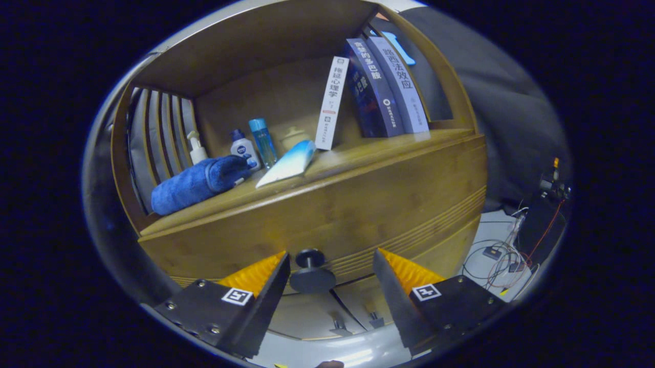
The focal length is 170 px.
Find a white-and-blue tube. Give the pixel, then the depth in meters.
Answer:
[289,163], 0.162 meters

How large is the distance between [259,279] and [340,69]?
0.396m

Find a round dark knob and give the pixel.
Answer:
(311, 273)

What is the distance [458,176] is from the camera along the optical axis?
161 millimetres

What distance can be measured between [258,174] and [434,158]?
0.928 feet

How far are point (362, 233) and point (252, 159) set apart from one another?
34.6cm

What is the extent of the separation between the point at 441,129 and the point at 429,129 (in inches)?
1.01

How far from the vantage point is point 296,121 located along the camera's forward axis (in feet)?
1.401

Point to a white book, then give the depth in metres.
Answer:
[331,105], 0.280 metres

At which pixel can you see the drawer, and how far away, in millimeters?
[327,214], 140 millimeters

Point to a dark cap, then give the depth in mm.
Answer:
[237,134], 352 mm

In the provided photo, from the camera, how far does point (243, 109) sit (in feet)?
1.260

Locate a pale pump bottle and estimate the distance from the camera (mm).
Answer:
[197,148], 309 mm

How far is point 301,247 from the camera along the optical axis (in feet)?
0.474

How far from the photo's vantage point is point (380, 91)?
0.234 metres

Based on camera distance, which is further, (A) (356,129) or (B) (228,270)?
(A) (356,129)

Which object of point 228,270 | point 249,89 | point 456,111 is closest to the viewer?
point 228,270

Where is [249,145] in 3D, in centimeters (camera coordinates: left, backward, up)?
(20.5, -36.8, 12.9)

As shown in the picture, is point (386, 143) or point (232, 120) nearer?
point (386, 143)

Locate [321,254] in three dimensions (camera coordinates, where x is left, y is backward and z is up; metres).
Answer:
(0.009, -0.144, -0.067)

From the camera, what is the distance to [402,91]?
0.211 m

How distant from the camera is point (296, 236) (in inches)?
5.53

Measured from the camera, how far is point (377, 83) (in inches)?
8.98
